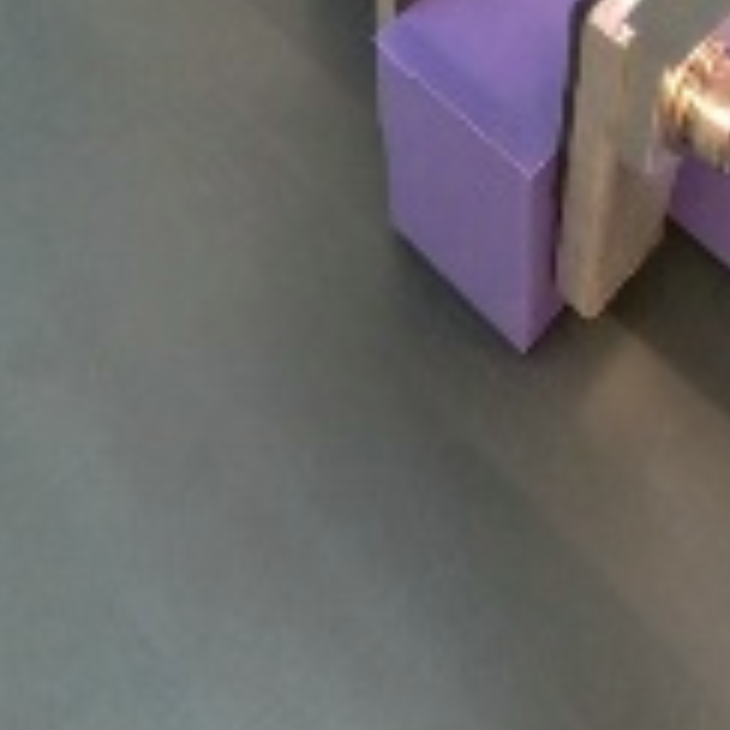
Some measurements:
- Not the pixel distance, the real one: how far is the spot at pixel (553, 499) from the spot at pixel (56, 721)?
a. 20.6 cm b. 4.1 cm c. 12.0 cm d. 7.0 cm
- d. 7.0 cm
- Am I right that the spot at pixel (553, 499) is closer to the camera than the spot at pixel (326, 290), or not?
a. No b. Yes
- b. Yes
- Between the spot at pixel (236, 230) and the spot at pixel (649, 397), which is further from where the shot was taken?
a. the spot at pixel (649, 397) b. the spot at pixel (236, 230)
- b. the spot at pixel (236, 230)
